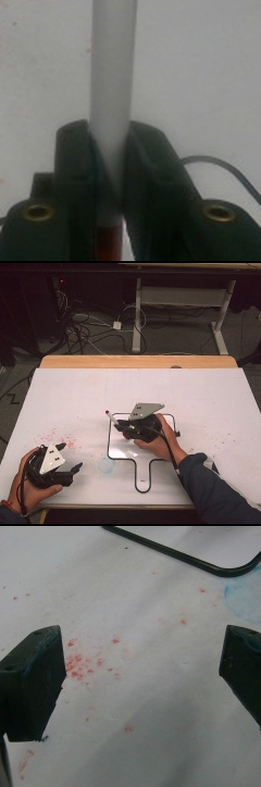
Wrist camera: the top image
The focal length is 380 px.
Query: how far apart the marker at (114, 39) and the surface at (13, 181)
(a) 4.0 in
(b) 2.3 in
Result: a
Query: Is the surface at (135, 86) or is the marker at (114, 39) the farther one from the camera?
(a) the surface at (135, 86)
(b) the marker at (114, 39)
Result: a
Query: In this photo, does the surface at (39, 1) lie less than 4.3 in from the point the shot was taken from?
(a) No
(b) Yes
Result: a
